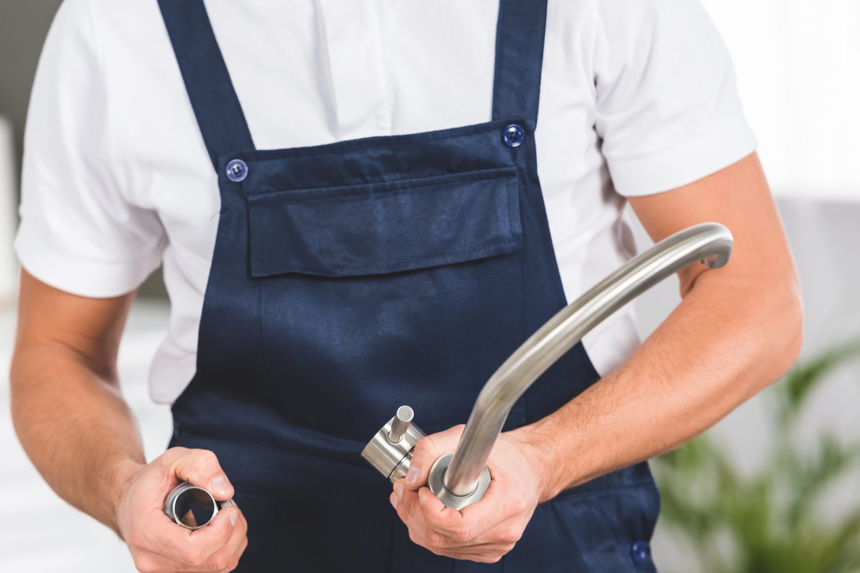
- Which is farther away in this picture, the overall pocket flap at <384, 225> or the chrome pipe fitting at <541, 353>?
- The overall pocket flap.
- How much length does the overall pocket flap at <384, 225> have, in cm?
- 20 cm.
